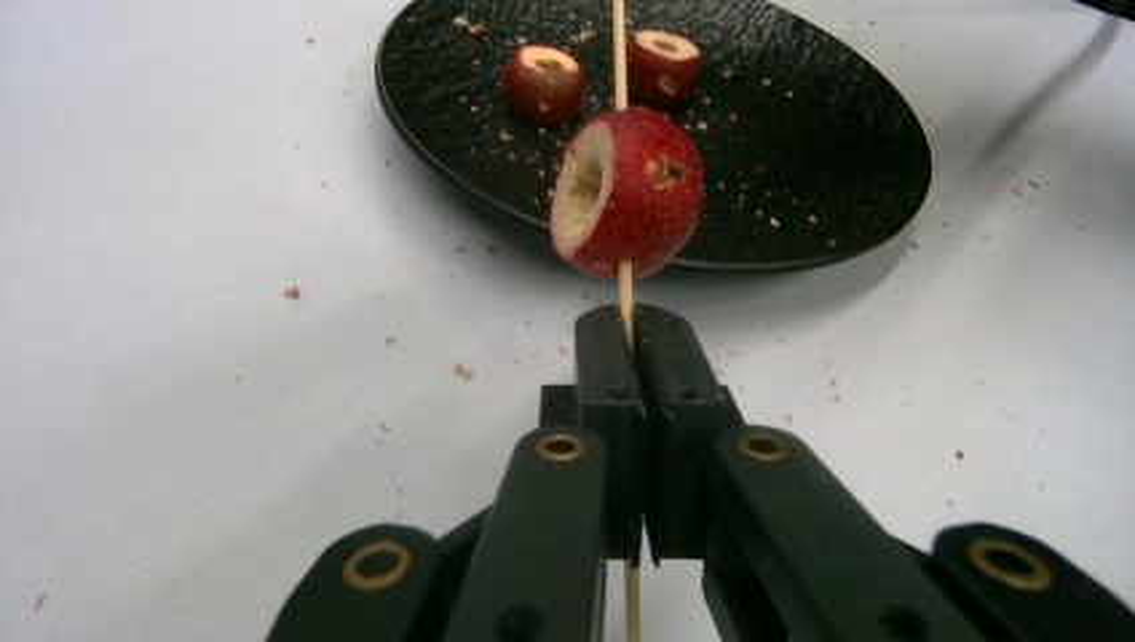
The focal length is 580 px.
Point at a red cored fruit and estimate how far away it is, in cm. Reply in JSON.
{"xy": [627, 183], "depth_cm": 8.3}
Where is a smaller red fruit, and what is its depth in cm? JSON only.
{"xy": [665, 57], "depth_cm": 22.0}
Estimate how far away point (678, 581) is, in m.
0.121
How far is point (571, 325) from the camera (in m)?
0.169
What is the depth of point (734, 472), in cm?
6.5
